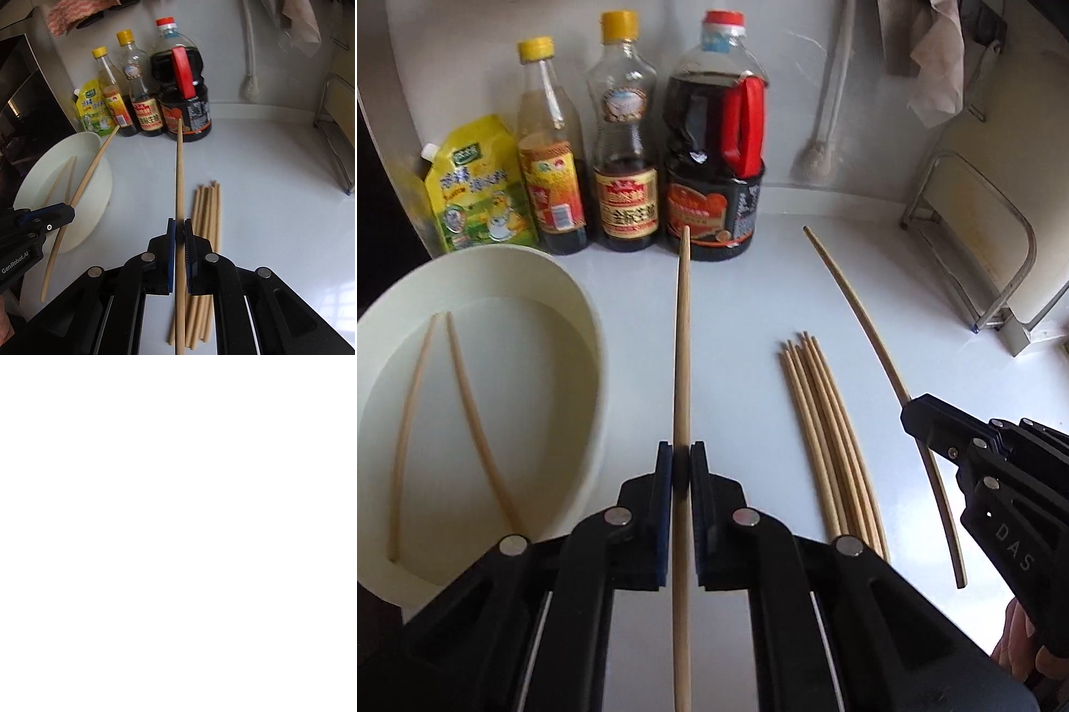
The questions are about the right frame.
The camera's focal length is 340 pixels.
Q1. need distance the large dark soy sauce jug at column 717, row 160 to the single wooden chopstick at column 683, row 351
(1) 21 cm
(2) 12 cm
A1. (1)

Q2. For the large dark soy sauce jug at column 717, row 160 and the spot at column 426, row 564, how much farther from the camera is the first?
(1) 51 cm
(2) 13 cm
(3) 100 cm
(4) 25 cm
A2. (2)

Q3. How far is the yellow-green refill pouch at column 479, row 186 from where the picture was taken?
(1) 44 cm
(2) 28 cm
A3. (2)

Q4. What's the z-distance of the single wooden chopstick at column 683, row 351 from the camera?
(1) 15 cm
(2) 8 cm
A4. (1)

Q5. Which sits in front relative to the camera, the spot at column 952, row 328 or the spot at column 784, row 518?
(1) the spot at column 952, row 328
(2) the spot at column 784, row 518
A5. (2)

